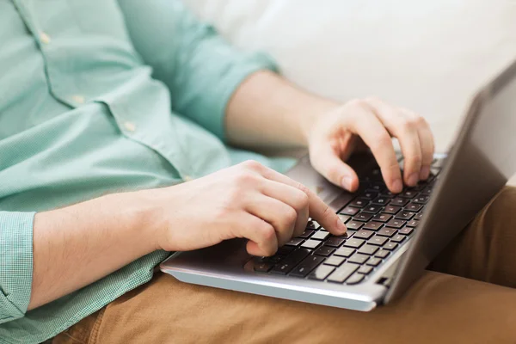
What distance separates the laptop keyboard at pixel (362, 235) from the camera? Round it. 100 centimeters
